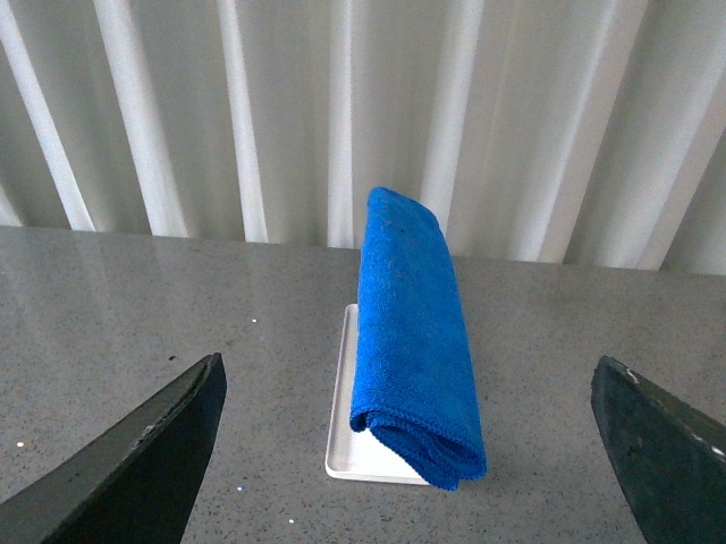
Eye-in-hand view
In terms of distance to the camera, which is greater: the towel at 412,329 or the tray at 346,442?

the tray

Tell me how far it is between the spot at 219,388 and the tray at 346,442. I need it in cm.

33.9 cm

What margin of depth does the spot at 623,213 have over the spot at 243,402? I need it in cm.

24.1 cm

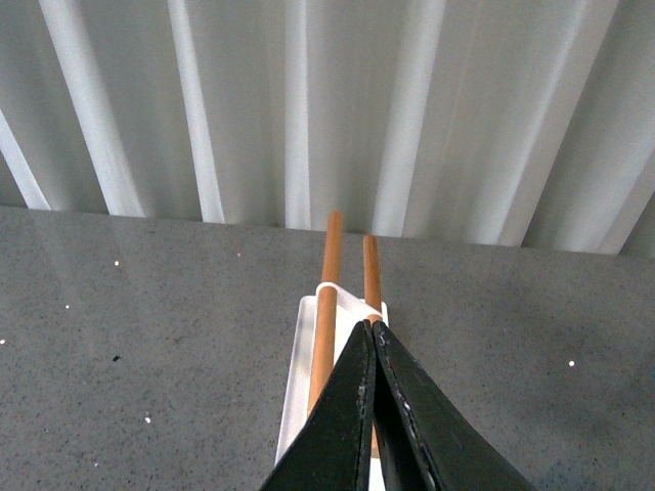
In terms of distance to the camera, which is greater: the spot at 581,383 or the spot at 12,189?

the spot at 12,189

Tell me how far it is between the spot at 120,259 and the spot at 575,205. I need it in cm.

68.3 cm

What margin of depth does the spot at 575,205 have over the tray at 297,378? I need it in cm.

20.8 cm

